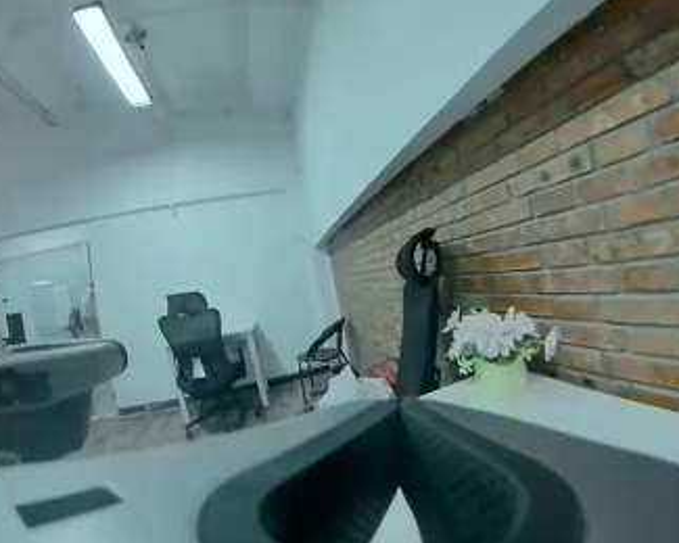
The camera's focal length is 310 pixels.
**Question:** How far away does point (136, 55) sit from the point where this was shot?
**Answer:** roughly 7.3 ft

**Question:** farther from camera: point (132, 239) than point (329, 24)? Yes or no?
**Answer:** yes

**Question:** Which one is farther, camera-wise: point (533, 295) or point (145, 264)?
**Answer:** point (145, 264)

